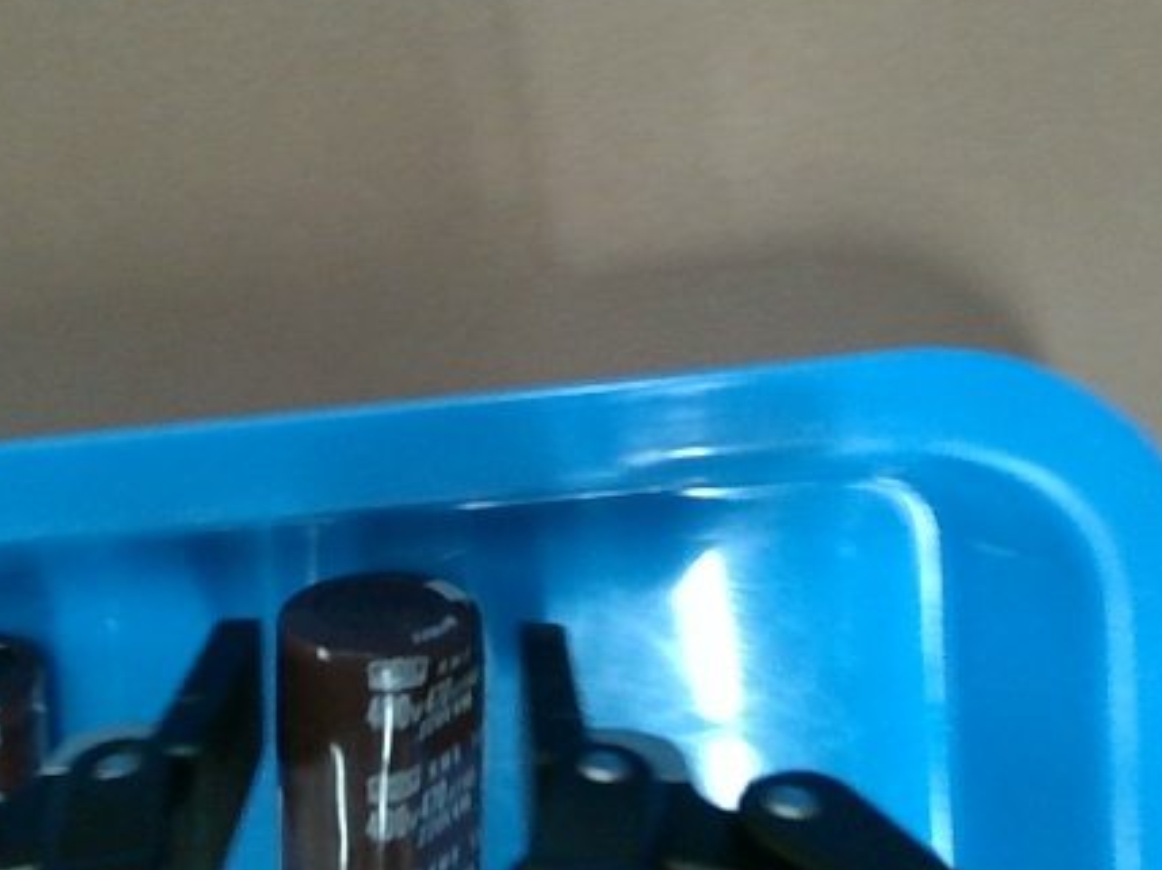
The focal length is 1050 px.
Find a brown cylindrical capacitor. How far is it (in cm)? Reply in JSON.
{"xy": [380, 754], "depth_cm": 13.4}
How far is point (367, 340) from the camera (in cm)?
16.4
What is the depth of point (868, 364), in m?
0.124
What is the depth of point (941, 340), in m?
0.159
